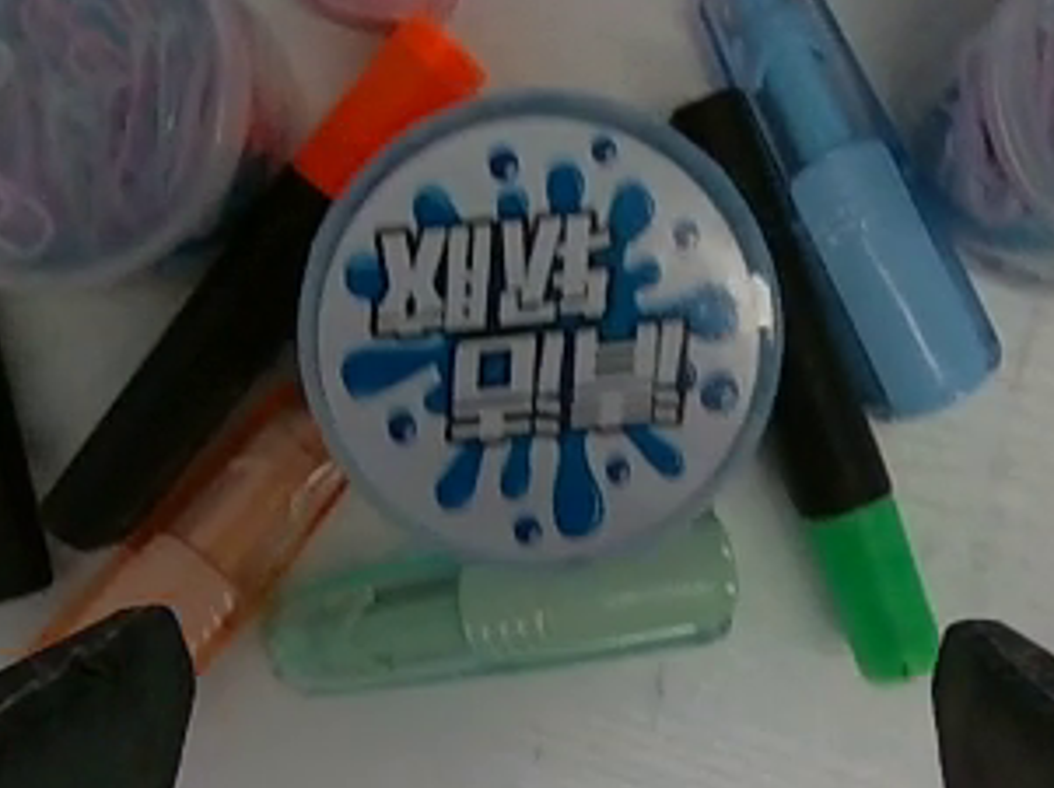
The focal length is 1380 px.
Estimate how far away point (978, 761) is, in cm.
13.3
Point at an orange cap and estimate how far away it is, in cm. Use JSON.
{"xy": [425, 75], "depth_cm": 21.9}
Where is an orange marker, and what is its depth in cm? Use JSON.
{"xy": [229, 330], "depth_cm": 22.5}
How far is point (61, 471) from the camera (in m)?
0.25
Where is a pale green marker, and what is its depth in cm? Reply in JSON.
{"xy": [407, 621], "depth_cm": 24.4}
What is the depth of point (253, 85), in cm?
20.4
